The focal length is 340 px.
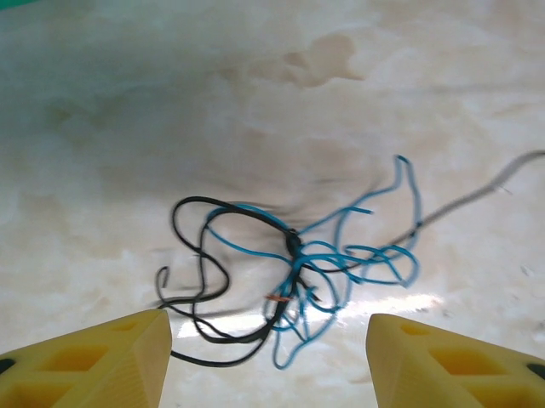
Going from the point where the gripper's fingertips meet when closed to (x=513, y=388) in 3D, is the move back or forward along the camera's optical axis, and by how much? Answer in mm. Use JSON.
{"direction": "back", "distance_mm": 35}

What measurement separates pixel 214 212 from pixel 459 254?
0.148 metres

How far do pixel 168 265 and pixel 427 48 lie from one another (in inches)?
7.57

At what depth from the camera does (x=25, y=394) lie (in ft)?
0.197

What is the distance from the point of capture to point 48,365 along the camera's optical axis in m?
0.066

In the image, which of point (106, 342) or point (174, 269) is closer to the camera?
point (106, 342)

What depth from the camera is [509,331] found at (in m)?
0.206

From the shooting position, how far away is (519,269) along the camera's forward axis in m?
0.202

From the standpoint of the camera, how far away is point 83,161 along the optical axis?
0.186 meters

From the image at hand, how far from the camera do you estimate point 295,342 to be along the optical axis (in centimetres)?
20.1

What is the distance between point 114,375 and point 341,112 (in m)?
0.168

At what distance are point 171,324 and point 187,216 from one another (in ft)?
0.214

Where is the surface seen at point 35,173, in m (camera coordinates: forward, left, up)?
(0.185, 0.129, 0.018)

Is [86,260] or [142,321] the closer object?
[142,321]

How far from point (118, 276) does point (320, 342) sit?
0.413 feet

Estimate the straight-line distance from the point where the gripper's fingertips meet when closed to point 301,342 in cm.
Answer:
11.9

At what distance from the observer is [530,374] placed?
0.202 feet

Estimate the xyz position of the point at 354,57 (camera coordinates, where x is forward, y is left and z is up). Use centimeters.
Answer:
(18.6, -4.9, 8.4)

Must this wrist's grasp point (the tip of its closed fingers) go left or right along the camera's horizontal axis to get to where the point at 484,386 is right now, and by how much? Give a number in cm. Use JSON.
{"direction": "right", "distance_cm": 3.8}

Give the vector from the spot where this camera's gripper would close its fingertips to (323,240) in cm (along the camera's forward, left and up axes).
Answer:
(10.2, -3.2, 1.5)

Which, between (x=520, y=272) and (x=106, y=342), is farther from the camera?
(x=520, y=272)

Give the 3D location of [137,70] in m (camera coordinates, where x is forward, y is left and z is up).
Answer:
(0.182, 0.071, 0.074)

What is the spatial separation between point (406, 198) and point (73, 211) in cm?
19.1

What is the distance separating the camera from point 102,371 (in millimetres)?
62

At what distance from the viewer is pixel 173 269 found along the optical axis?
0.194 metres
